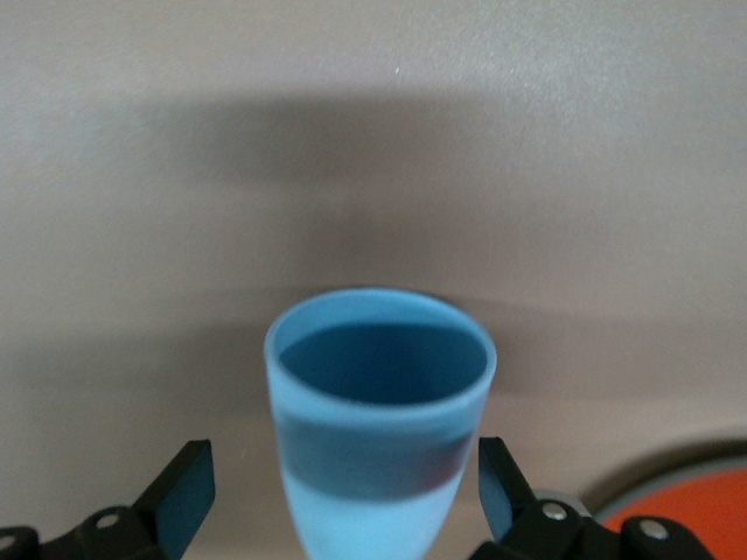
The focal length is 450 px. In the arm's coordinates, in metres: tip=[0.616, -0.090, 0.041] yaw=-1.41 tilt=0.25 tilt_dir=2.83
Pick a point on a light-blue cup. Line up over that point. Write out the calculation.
Light-blue cup: at (379, 372)
Going straight down, the gripper lands at: (346, 446)
Offset right in the image: about 0.009 m
Offset up in the image: about 0.011 m
Image right, in the arm's axes = (cos(yaw), sin(yaw)) = (cos(-1.41), sin(-1.41)) = (0.160, -0.987)
Image up, in the arm's axes = (-sin(yaw), cos(yaw)) = (0.987, 0.160)
Move = offset right * image right + offset up * image up = 0.009 * (0.160, -0.987) + 0.011 * (0.987, 0.160) = (0.012, -0.007) m
Target = tip + move = (0.616, -0.090) + (0.012, -0.007) = (0.628, -0.097) m
Distance to move = sqrt(0.012^2 + (-0.007)^2) = 0.014 m
Lined up already (within 0.02 m)? 0.014 < 0.02, so yes
